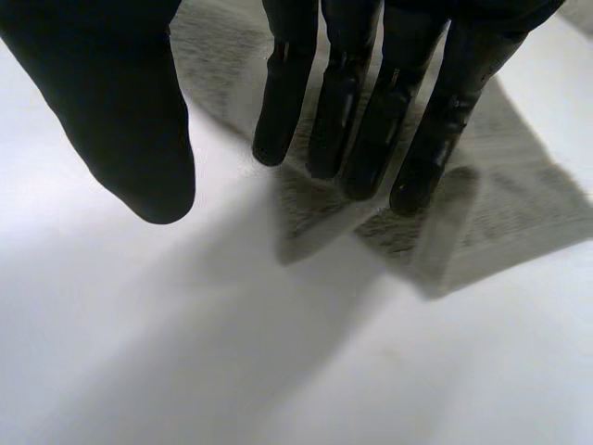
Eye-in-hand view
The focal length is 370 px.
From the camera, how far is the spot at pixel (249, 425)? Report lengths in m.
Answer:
0.15
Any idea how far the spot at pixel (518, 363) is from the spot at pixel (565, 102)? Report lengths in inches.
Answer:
14
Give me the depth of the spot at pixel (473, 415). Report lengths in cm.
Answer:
18
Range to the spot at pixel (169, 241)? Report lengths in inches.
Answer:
7
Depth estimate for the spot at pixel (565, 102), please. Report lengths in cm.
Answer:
41
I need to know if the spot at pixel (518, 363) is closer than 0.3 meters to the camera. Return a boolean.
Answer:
True
